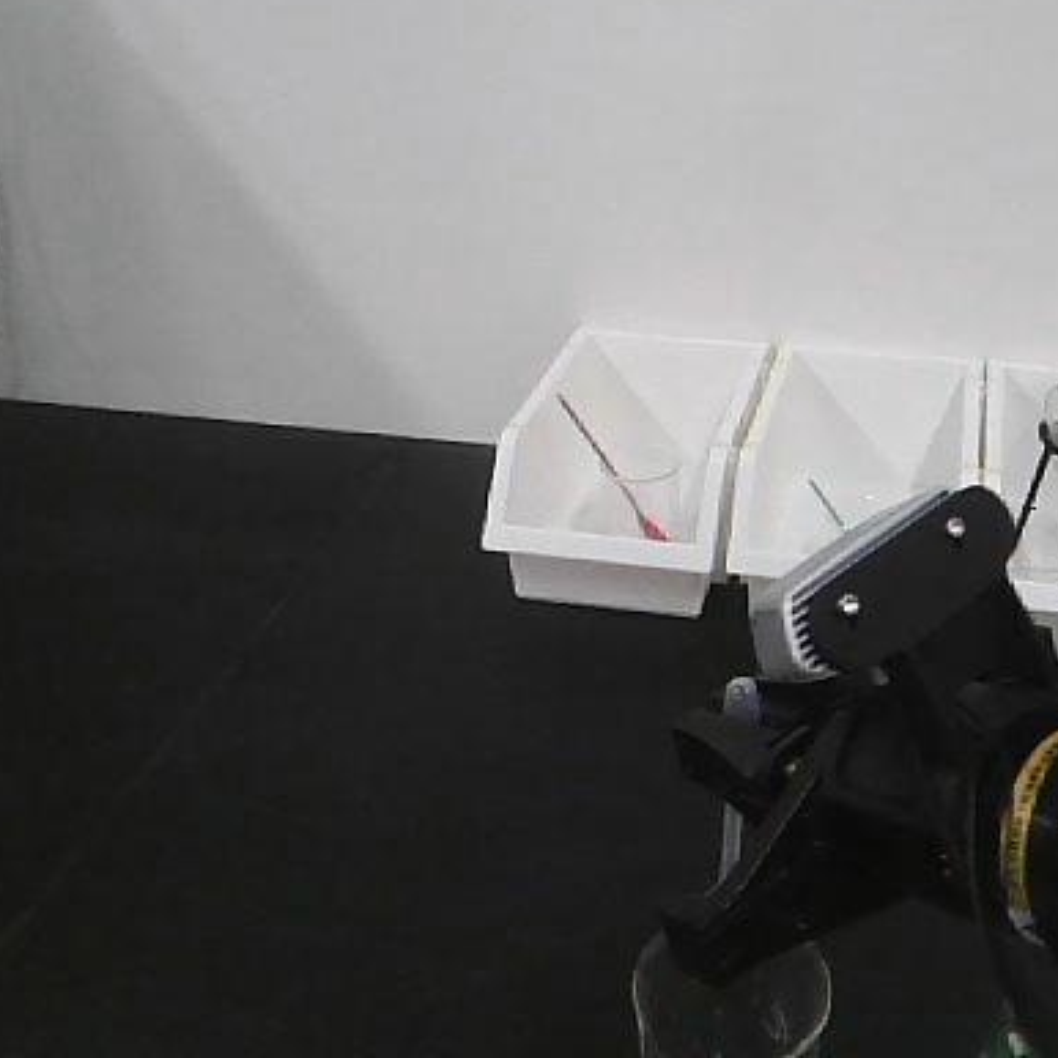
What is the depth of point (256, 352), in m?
1.137
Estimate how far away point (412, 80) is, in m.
1.010
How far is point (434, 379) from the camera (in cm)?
110.7
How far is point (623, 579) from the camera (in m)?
0.891
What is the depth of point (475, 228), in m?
1.047
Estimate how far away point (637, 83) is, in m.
0.980
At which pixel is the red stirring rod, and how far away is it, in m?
(650, 530), 0.994 m
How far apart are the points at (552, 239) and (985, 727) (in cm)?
73.6
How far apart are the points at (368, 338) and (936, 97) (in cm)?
49.5
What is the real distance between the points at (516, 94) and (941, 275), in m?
0.340
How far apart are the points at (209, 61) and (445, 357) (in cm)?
28.9
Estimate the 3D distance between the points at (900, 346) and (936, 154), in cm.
14.9
